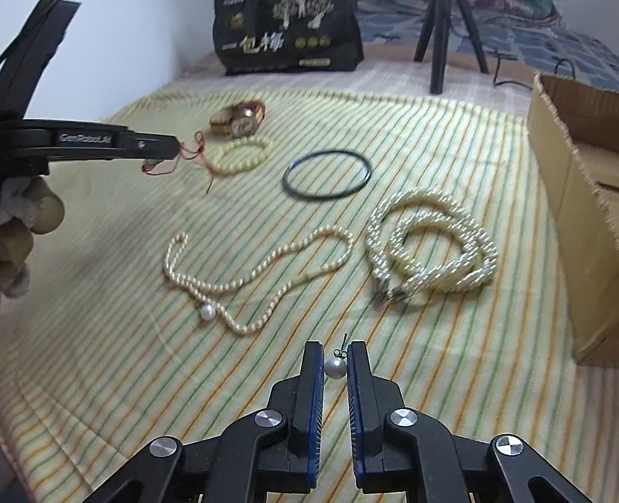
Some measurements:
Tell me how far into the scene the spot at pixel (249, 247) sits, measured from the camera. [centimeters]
22.4 cm

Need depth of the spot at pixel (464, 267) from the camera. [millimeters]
175 mm

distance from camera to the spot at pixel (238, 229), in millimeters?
238 mm

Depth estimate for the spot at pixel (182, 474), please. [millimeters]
62 mm

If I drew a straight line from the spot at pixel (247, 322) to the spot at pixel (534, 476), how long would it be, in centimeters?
16.0 cm

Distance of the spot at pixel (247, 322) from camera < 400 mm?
Yes

